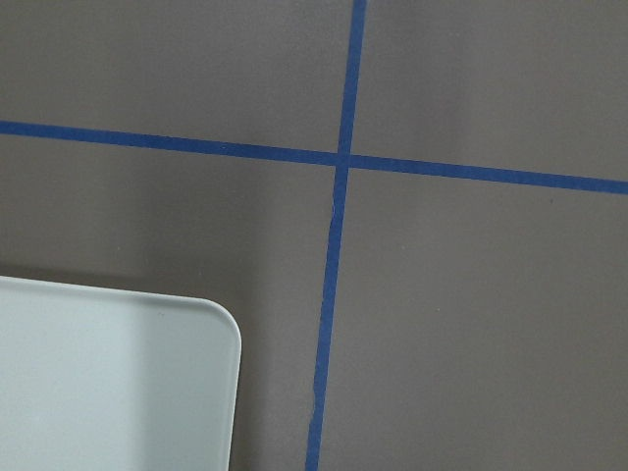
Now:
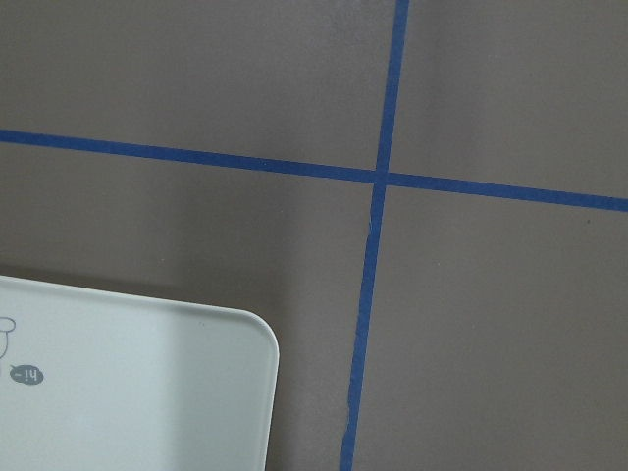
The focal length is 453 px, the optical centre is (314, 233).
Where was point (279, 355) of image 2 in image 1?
[241, 344]
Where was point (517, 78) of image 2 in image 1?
[479, 56]
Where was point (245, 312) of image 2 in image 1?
[204, 300]
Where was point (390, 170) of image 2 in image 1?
[352, 152]
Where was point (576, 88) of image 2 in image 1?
[538, 67]
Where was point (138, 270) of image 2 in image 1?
[94, 260]
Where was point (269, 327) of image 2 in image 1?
[230, 315]
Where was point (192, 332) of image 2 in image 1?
[152, 322]
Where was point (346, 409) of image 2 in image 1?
[313, 396]
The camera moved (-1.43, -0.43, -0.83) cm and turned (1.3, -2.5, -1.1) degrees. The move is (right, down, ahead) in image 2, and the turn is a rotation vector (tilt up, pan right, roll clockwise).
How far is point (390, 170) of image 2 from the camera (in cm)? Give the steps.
Same point in image 1: (352, 152)
Lens distortion: small
With the camera's turn undone = (352, 152) rotated by (-1.3, 2.5, 1.1) degrees = (373, 163)
Shift in x = 373 - 390 = -17 px
Pixels from centre = 373 - 314 = 59 px
Depth = (focal length · move right - pixels from centre · move ahead) / shift = (453 · (-1.43) - 59 · (-0.83)) / (-17) = (-647.79 - (-48.97)) / (-17) = -598.82 / (-17) = 35.2 cm
